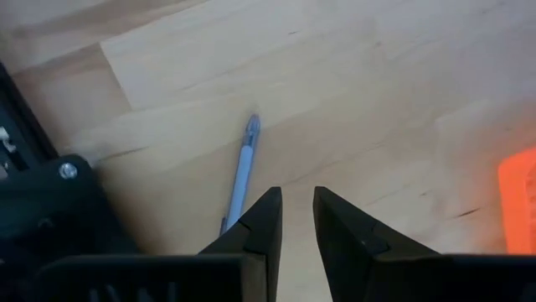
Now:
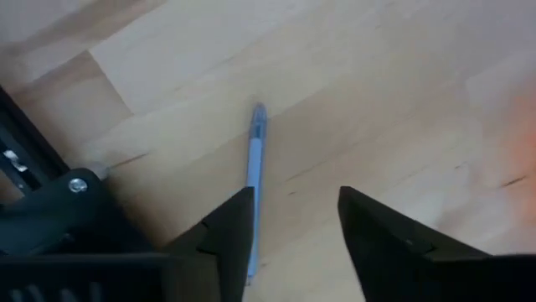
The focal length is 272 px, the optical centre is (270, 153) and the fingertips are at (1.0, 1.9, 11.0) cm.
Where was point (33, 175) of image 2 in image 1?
[21, 156]
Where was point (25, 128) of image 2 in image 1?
[21, 109]
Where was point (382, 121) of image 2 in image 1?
[360, 144]
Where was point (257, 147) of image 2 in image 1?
[248, 154]
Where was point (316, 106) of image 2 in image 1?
[304, 124]
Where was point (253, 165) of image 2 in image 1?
[242, 171]
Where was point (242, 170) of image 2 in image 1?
[231, 175]
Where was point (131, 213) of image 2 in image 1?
[114, 206]
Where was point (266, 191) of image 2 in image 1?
[250, 197]
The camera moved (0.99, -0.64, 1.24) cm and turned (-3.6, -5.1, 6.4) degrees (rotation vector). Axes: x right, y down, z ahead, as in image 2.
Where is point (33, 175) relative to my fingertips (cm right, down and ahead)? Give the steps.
Same point in image 1: (21, 156)
Lens distortion: small
Without the rotation = (21, 156) rotated by (3.6, 5.1, -6.4) degrees = (63, 164)
Shift in x = 63 - 33 = 30 px
Pixels from centre = 63 - 270 = -207 px
Depth = (focal length * move right - pixels from centre * move ahead) / shift = (272 * 0.99 - (-207) * 1.24) / 30 = (269.28 - (-256.68)) / 30 = 525.96 / 30 = 17.5 cm
Right of the camera ~ -15.5 cm
Down from the camera ~ 1.4 cm
From the fingertips = (right, down, depth) - fingertips = (-15.5, 1.4, 17.5) - (1.0, 1.9, 11.0) = (-16.5, -0.5, 6.5) cm
Between the fingers? no
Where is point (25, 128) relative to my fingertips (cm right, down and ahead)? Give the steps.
Same point in image 1: (21, 109)
Lens distortion: small
Without the rotation = (21, 109) rotated by (3.6, 5.1, -6.4) degrees = (56, 120)
Shift in x = 56 - 25 = 31 px
Pixels from centre = 56 - 270 = -214 px
Depth = (focal length * move right - pixels from centre * move ahead) / shift = (272 * 0.99 - (-214) * 1.24) / 31 = (269.28 - (-265.36)) / 31 = 534.64 / 31 = 17.2 cm
Right of the camera ~ -15.7 cm
Down from the camera ~ -1.6 cm
From the fingertips = (right, down, depth) - fingertips = (-15.7, -1.6, 17.2) - (1.0, 1.9, 11.0) = (-16.7, -3.5, 6.2) cm
Between the fingers? no
